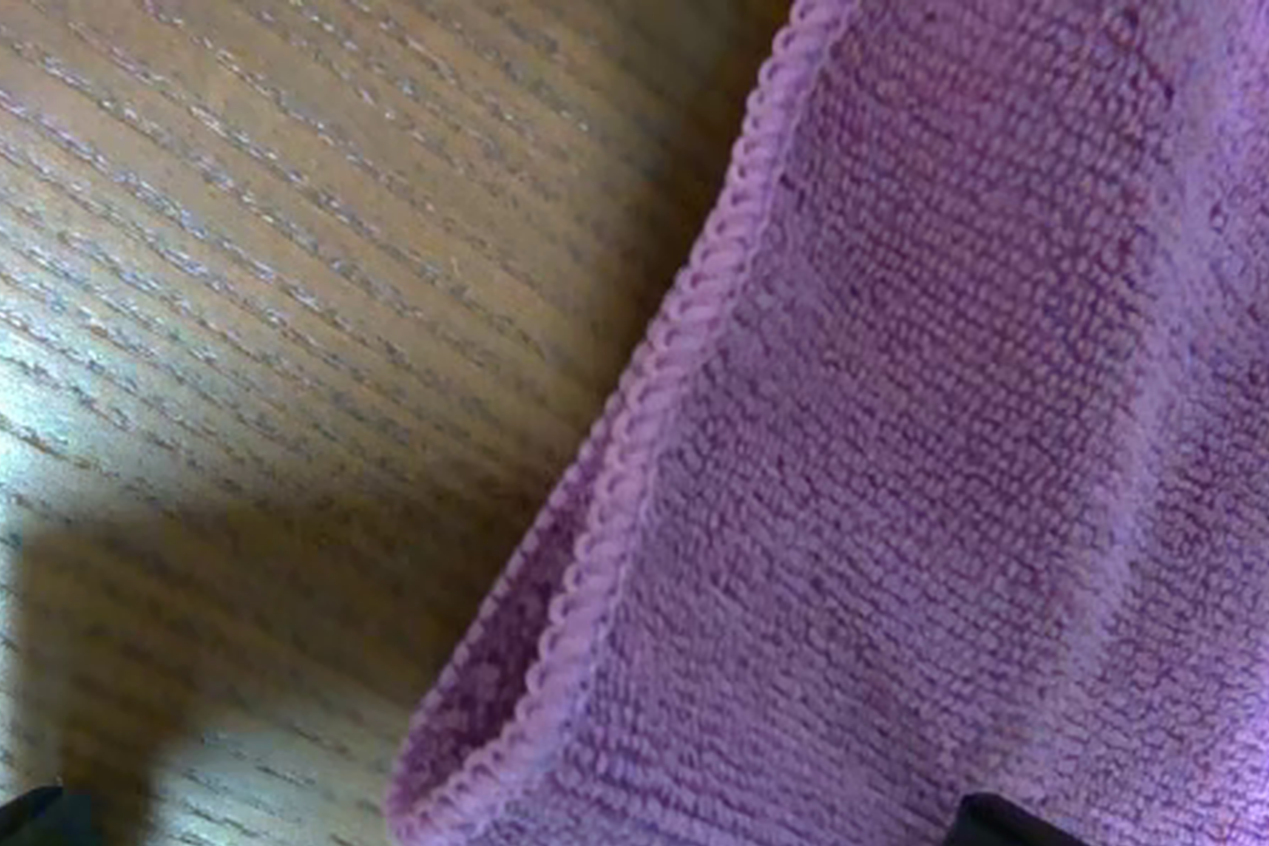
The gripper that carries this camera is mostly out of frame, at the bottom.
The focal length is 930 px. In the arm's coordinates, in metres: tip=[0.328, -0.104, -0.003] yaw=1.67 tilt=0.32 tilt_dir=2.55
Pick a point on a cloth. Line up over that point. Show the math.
Cloth: at (963, 543)
Where the gripper would land: (498, 839)
Gap right in the image ≈ 0.050 m
Gap up in the image ≈ 0.030 m
Image right, in the arm's axes = (cos(yaw), sin(yaw)) = (cos(1.67), sin(1.67)) = (-0.099, 0.995)
Image up, in the arm's axes = (-sin(yaw), cos(yaw)) = (-0.995, -0.099)
Move = gap right · image right + gap up · image up = 0.050 · (-0.099, 0.995) + 0.030 · (-0.995, -0.099) = (-0.035, 0.047) m
Goal = tip + move = (0.328, -0.104) + (-0.035, 0.047) = (0.293, -0.057) m
Distance to move = √((-0.035)² + 0.047²) = 0.059 m
Lined up before moving (within 0.02 m)? 0.059 ≥ 0.02, so no
